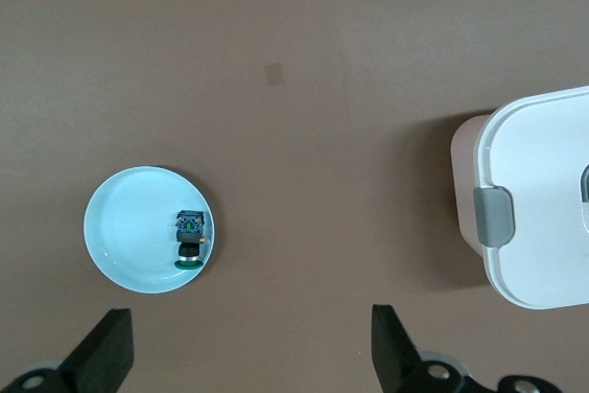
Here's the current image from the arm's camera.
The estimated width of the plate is 7.3 inches.
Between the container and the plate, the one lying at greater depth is the plate.
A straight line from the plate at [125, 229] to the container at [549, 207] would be 21.0 inches long.
